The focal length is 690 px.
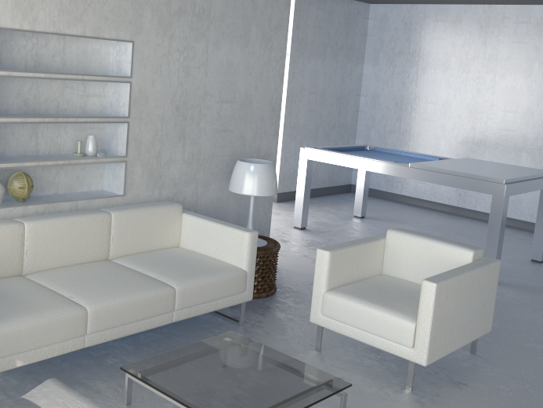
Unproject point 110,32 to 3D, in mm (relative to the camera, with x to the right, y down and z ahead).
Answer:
(-971, -1034, 4126)

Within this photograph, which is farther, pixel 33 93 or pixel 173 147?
pixel 173 147

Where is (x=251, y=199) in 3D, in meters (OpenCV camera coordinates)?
(-0.14, -0.03, 4.89)

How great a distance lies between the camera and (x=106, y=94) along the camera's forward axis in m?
4.45

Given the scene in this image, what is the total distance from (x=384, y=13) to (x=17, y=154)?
6.02 meters

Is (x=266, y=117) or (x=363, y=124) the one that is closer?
(x=266, y=117)

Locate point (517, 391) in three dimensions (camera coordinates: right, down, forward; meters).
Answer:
(1.30, 0.99, 3.78)

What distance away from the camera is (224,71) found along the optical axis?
4.92 meters

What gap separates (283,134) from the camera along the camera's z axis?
8130 millimetres

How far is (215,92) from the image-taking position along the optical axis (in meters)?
4.89

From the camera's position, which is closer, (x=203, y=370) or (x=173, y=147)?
(x=203, y=370)

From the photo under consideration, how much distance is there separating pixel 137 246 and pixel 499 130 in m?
5.19

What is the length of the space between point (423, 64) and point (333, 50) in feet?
3.69

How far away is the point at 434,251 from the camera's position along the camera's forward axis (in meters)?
4.14

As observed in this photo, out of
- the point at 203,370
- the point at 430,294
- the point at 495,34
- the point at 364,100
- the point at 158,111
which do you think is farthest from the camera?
the point at 364,100

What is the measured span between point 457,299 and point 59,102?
8.49 ft

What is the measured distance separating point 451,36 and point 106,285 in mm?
6039

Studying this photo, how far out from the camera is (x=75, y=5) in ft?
12.8

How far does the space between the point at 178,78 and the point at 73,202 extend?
1.10 metres

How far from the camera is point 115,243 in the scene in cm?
418

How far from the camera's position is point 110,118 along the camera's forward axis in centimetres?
425

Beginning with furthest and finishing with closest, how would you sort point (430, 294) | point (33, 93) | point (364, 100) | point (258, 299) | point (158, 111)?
1. point (364, 100)
2. point (258, 299)
3. point (158, 111)
4. point (33, 93)
5. point (430, 294)

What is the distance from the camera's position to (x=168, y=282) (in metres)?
3.86
